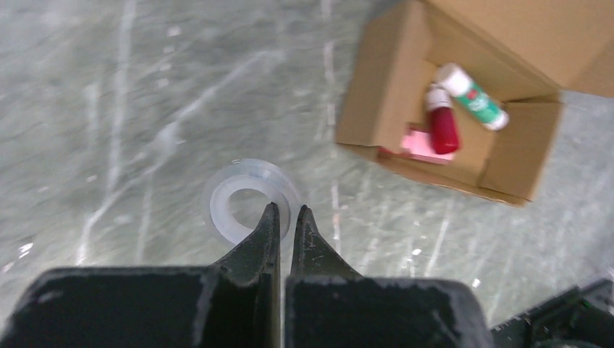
(1) Horizontally speaking, is the white cap at pixel (452, 77) between the translucent tape roll at pixel (252, 174) and the left edge of the image?
Solution: No
(2) To slide the box at pixel (531, 46) toward the centre of the photo, which side of it should I push, left or right?
Solution: Right
(3) Suppose the white cap at pixel (452, 77) is dragged straight away from the translucent tape roll at pixel (252, 174). Which way does it move in the camera's view, left or right?
Solution: Right
(4) Where would the box at pixel (531, 46) land, bottom or top, once the image is given a quarter-turn clockwise?
Solution: Bottom
